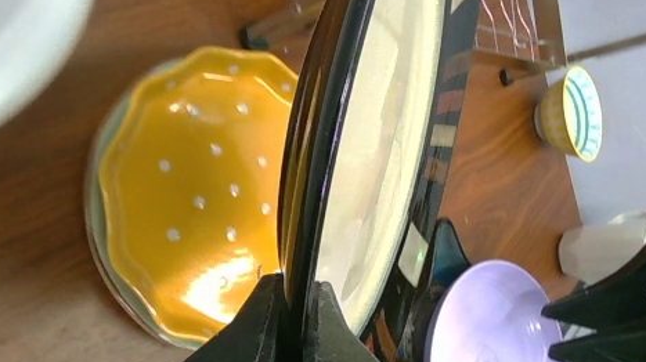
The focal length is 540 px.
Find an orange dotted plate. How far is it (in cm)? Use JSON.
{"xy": [191, 160], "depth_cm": 33.6}
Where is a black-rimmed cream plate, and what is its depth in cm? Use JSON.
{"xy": [376, 109], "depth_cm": 18.3}
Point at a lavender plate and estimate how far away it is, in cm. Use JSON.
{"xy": [490, 337], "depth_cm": 53.0}
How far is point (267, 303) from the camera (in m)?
0.12
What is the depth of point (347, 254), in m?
0.19
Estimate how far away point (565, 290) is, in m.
0.75
